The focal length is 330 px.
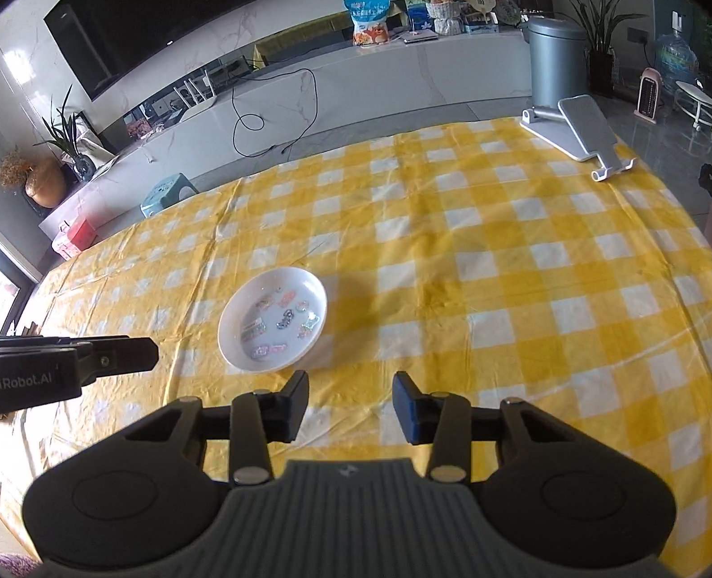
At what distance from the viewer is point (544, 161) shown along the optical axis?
0.302 m

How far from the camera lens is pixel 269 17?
3.640 ft

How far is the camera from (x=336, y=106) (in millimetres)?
1269

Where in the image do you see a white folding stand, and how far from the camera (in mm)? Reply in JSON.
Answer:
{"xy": [575, 131], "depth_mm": 262}

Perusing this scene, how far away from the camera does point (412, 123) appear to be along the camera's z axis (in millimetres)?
1220

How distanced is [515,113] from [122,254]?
54.43 inches

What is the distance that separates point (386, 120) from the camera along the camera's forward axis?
4.223 feet

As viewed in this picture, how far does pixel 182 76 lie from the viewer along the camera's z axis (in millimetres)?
1271

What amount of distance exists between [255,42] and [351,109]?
0.610 meters

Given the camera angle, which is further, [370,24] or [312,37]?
[312,37]

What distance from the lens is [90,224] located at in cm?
163.2

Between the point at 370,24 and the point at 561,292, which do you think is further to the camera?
the point at 370,24

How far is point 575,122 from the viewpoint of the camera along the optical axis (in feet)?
0.861

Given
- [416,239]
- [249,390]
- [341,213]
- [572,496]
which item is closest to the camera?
[572,496]

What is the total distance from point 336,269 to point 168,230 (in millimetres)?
303

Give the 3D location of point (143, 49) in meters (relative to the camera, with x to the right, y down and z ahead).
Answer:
(-0.994, -1.151, 1.040)

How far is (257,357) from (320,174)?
9.34 inches

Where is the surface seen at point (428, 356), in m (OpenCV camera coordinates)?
(0.048, 0.045, 0.217)
